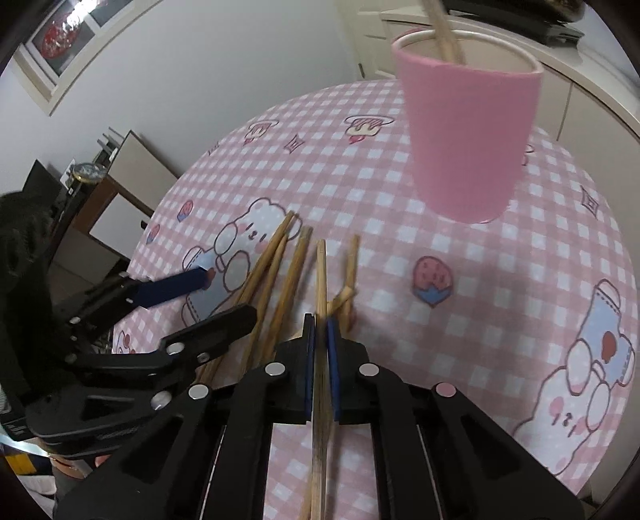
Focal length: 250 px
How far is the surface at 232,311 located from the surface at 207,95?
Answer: 1487 millimetres.
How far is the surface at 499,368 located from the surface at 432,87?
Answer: 144 millimetres.
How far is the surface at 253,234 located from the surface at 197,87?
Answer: 1388 millimetres.
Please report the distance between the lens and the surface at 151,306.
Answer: 137 millimetres.
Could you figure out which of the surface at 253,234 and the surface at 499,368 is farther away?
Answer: The surface at 253,234.
